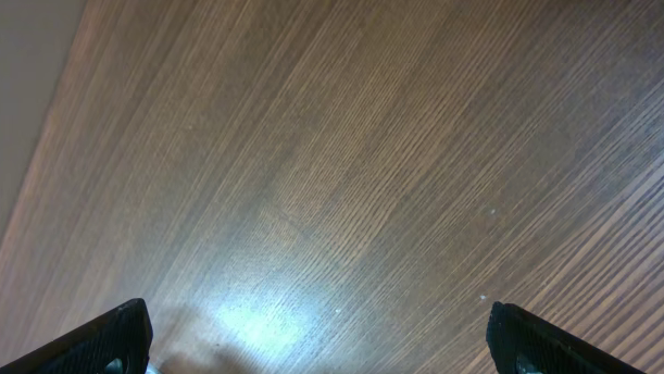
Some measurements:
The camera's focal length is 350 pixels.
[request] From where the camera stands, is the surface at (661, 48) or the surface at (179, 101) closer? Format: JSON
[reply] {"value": "surface at (661, 48)"}
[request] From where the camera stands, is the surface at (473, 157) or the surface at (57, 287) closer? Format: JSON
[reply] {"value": "surface at (473, 157)"}
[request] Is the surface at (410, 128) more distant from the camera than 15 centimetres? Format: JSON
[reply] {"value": true}
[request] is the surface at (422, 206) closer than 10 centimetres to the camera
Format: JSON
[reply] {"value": false}
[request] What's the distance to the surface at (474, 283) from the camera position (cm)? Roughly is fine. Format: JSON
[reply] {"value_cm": 27}
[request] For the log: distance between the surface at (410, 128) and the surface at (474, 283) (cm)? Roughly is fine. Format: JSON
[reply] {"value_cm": 13}
